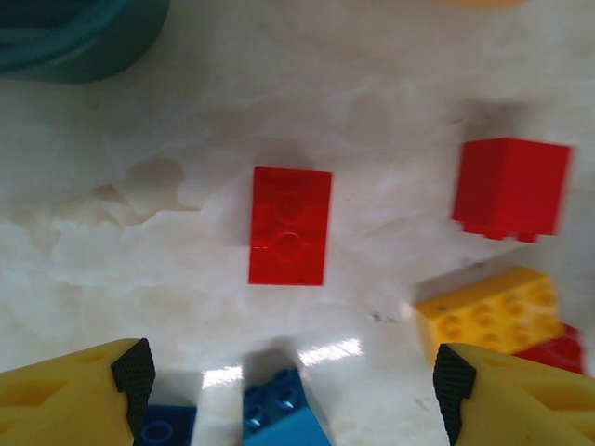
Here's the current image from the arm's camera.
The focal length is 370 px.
If I tell a helper to swap the yellow brick at [505, 313] with the red lego at [290, 197], in which direction would they carry the red lego at [290, 197] across the image, left or right?
Right.

If the red lego at [290, 197] drifted to the left in the image, would it gain clearance from the yellow brick at [505, 313]?
Yes.

